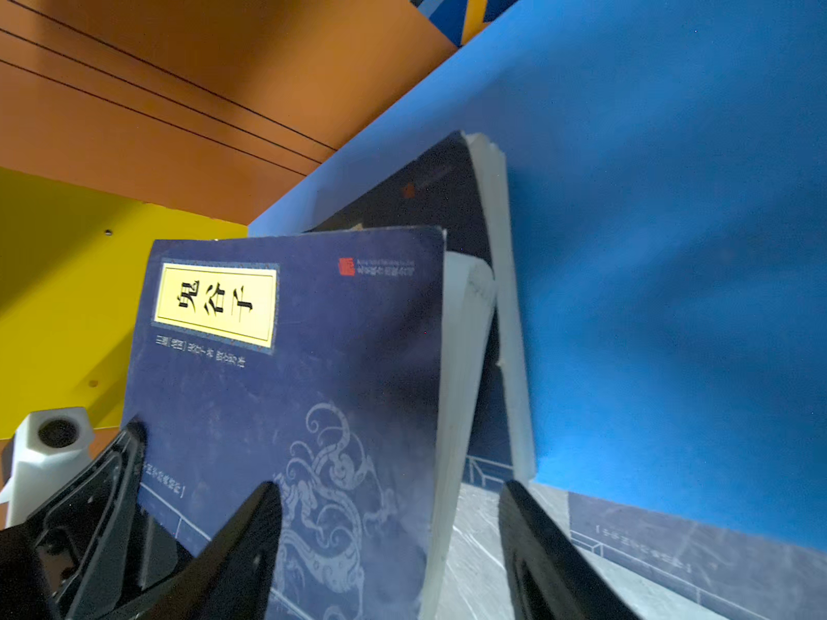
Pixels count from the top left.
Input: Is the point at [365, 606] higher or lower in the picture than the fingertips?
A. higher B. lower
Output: B.
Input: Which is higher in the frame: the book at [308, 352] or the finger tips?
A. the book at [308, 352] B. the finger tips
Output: A.
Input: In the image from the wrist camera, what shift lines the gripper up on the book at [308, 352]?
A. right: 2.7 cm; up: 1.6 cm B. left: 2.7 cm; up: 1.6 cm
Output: B.
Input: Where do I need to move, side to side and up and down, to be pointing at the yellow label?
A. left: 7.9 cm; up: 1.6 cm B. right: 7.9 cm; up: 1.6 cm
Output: A.
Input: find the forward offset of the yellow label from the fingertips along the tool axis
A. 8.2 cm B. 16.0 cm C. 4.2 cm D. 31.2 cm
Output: A.
